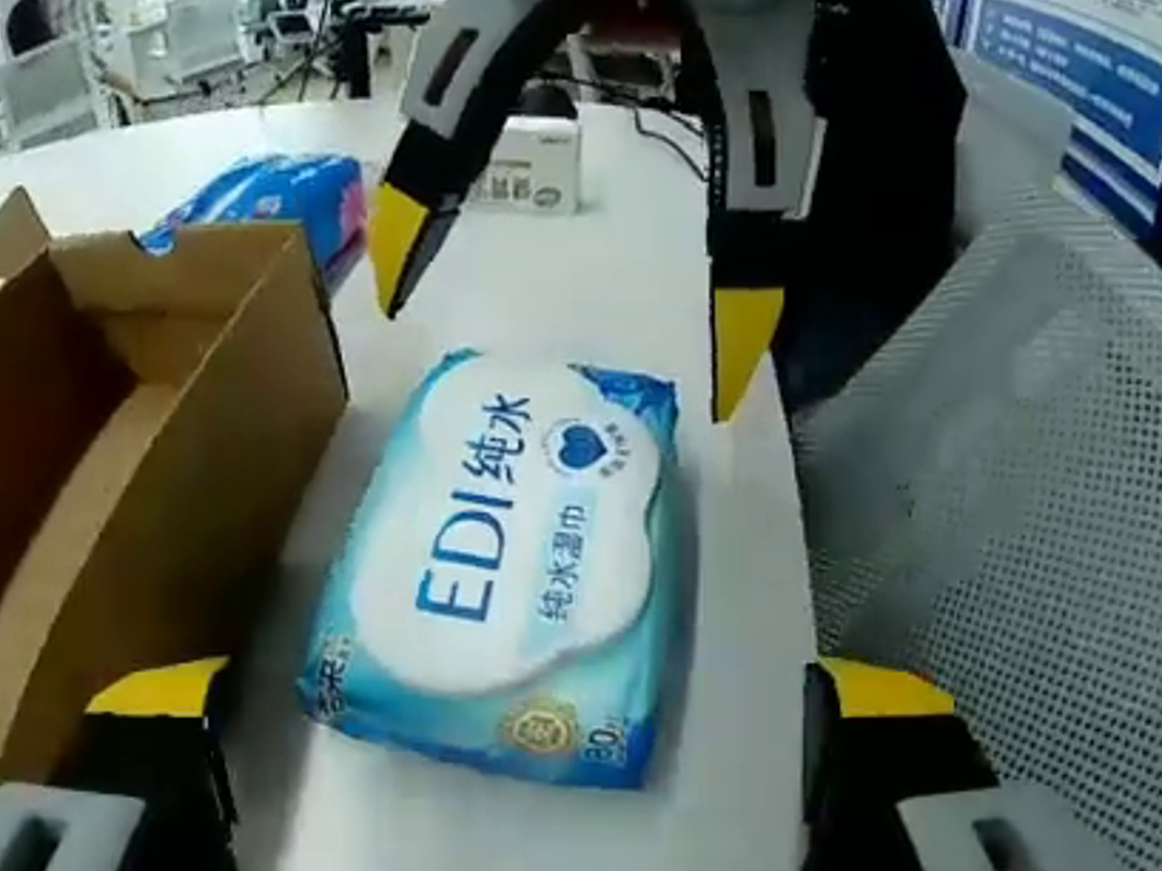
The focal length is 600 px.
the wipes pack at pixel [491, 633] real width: 87 mm
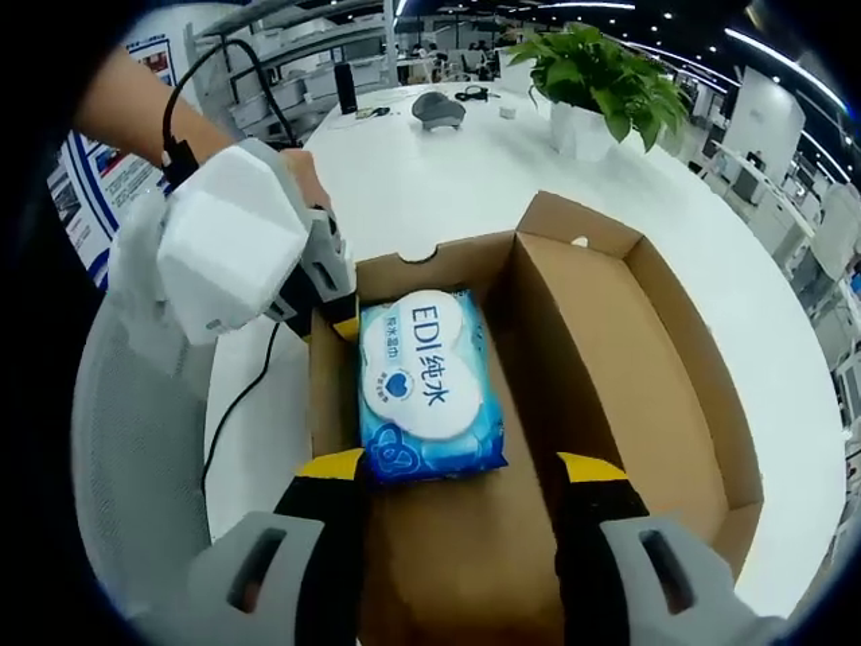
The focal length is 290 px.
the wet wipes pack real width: 83 mm
